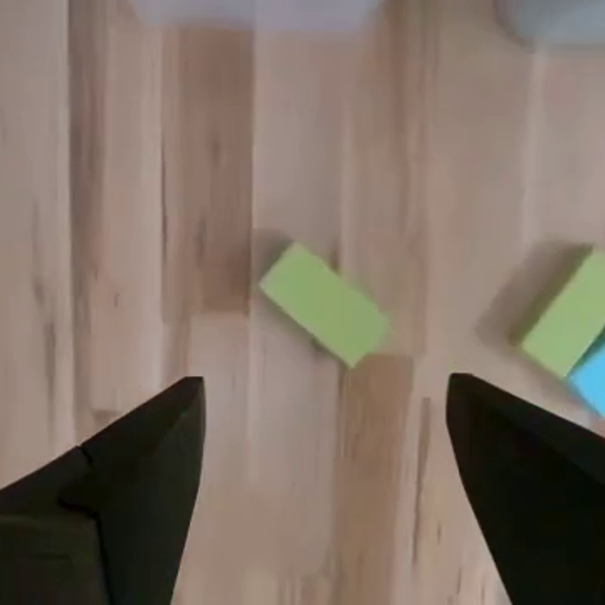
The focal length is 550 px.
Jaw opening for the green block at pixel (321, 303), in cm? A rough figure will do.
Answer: 3 centimetres
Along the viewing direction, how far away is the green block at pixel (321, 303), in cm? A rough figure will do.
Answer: 26 centimetres
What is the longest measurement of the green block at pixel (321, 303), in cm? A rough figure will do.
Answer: 6 centimetres
